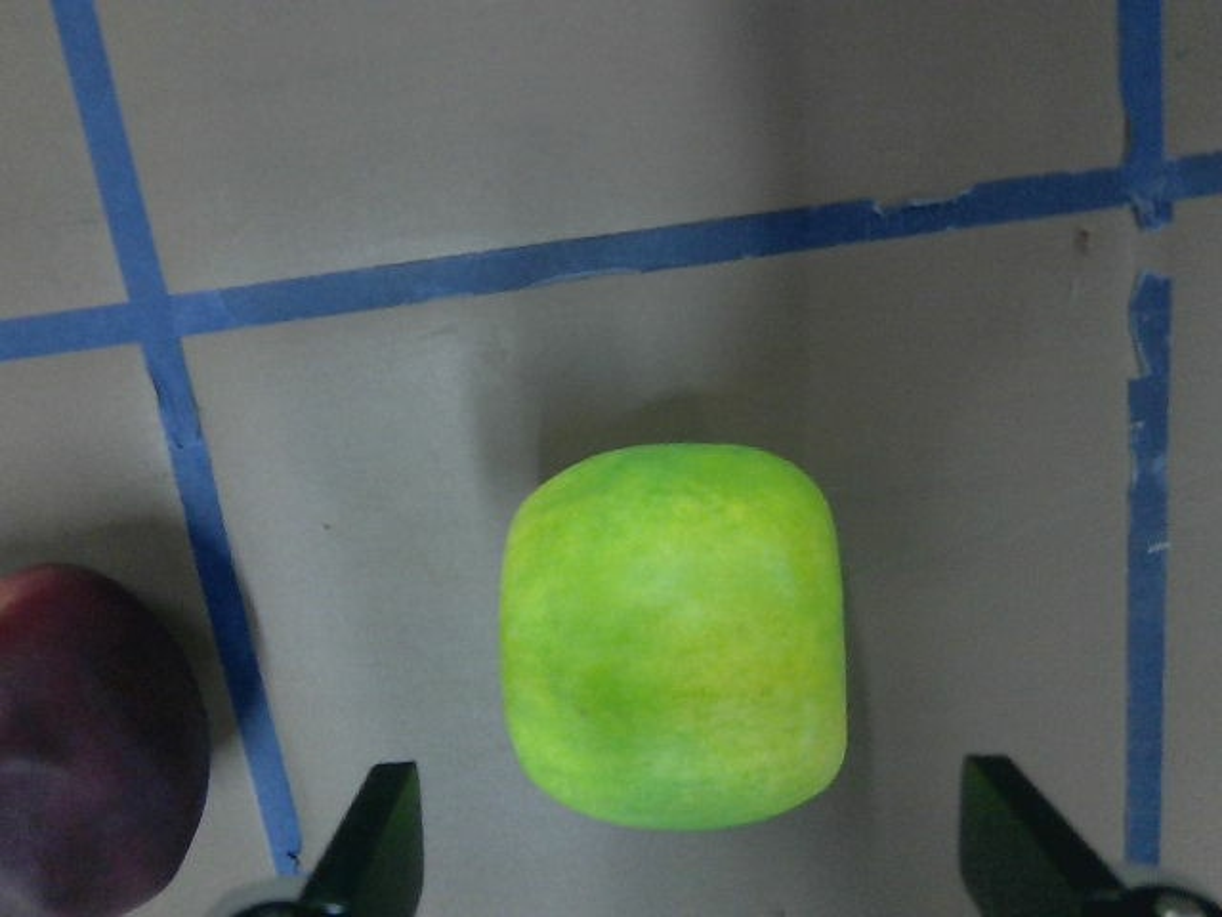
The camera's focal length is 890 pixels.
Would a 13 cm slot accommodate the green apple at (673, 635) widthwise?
yes

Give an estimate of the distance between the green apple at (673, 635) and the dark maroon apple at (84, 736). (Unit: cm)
13.0 cm

